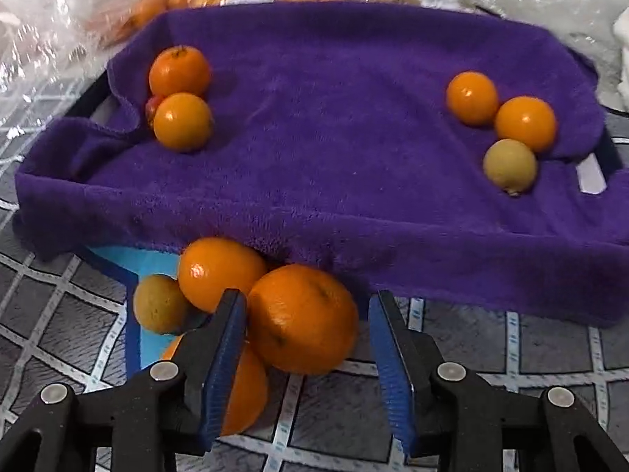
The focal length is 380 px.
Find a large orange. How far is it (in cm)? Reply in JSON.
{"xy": [302, 319], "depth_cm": 11.7}
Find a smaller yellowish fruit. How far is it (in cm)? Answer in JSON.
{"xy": [159, 303], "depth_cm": 13.9}
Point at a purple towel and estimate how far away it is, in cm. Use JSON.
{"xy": [331, 131], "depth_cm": 21.3}
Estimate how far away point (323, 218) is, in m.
0.134
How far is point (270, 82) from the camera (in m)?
0.250
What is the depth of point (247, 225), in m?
0.140
